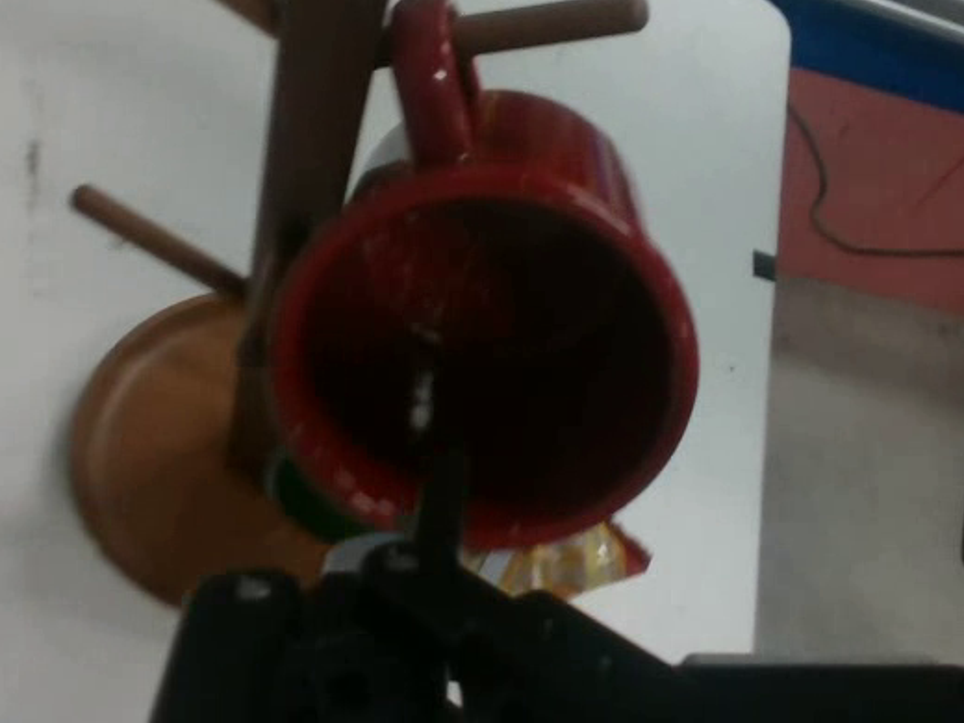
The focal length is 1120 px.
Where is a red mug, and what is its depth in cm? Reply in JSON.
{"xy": [488, 304], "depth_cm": 34.1}
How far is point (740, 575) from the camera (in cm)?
51.5
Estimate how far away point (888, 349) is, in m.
1.328
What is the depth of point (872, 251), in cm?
128.9
